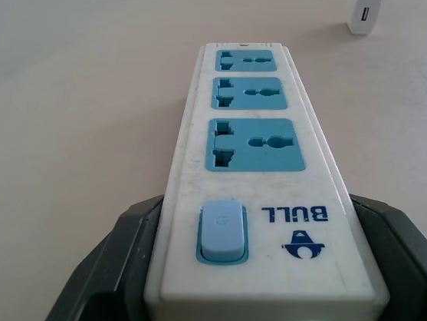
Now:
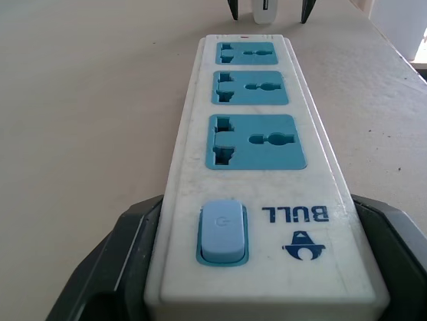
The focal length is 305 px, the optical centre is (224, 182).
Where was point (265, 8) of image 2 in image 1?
[362, 19]
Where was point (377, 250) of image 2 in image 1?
on the gripper
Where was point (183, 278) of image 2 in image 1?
moved
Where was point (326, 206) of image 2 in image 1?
moved
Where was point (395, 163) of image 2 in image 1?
out of view
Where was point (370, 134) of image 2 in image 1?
out of view
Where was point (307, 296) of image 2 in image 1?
moved
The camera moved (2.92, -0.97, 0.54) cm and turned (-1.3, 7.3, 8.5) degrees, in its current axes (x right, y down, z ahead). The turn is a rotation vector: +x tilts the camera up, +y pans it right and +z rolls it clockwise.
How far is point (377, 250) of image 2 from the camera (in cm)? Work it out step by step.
Match in image 1: it moves with the camera, so can't triangulate
Depth: about 7.3 cm
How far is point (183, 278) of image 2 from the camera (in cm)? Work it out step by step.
Match in image 1: it moved, so can't triangulate
Depth: about 6.9 cm
